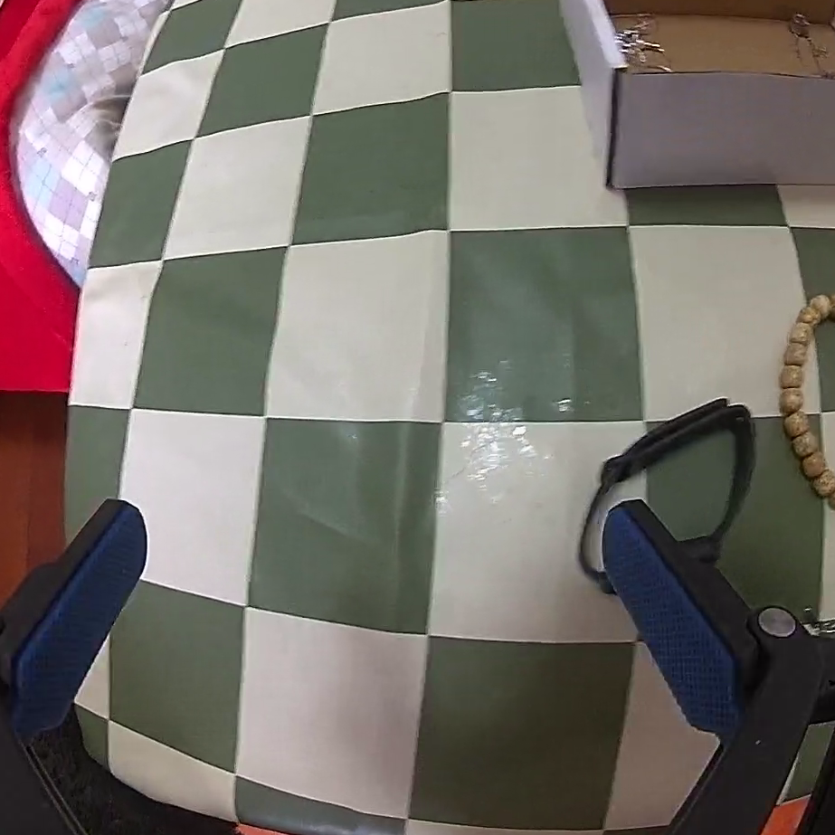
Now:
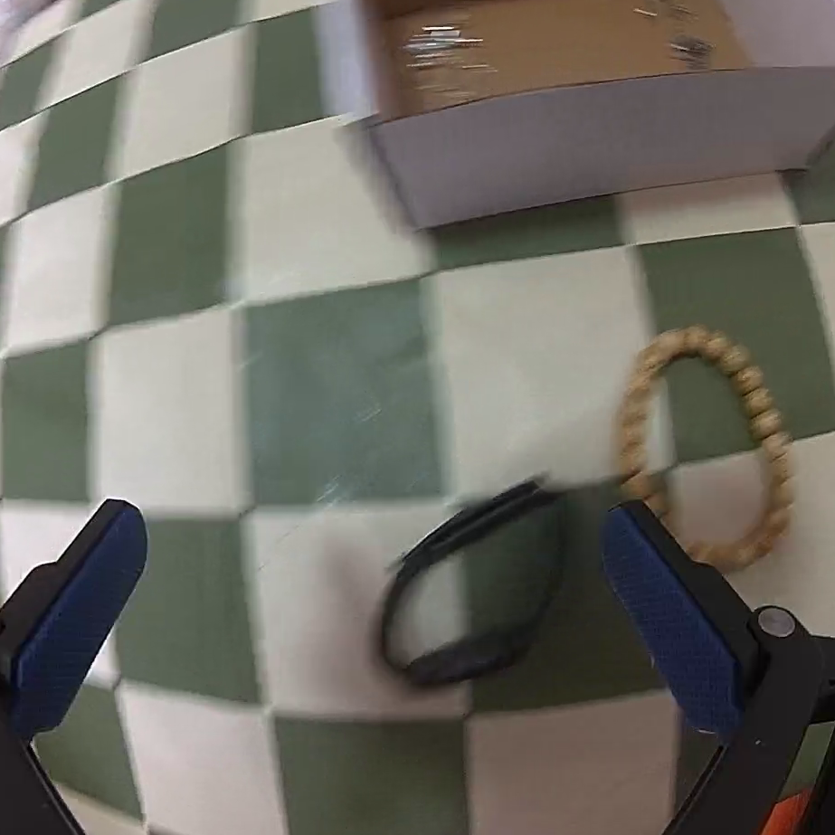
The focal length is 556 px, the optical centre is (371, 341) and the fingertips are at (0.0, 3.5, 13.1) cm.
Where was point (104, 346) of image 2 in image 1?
[286, 261]
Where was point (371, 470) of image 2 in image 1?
[567, 392]
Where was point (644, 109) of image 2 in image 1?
[815, 108]
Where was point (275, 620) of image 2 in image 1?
[452, 536]
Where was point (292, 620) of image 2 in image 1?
[472, 536]
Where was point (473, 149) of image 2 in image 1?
[686, 117]
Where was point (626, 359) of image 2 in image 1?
[792, 313]
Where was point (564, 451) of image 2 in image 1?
[736, 386]
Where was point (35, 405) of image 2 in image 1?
[197, 313]
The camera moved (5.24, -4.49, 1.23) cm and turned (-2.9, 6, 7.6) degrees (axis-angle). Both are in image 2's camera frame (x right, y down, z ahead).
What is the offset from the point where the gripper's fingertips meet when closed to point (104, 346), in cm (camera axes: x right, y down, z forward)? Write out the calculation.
Same point in image 1: (286, 261)
Lens distortion: too large to triangulate
Estimated depth ~ 23.0 cm
Right of the camera ~ -12.0 cm
Down from the camera ~ 0.2 cm
From the fingertips = (right, down, depth) - fingertips = (-12.0, 0.2, 23.0) - (0.0, 3.5, 13.1) = (-12.0, -3.3, 9.9) cm
If I closed now, would that point be between the fingertips? no
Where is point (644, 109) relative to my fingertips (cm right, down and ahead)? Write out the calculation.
Same point in image 1: (815, 108)
Lens distortion: too large to triangulate
Estimated depth ~ 13.9 cm
Right of the camera ~ 8.0 cm
Down from the camera ~ -6.8 cm
From the fingertips = (right, down, depth) - fingertips = (8.0, -6.8, 13.9) - (0.0, 3.5, 13.1) = (8.0, -10.3, 0.8) cm
If I closed now, would that point be between the fingertips? no
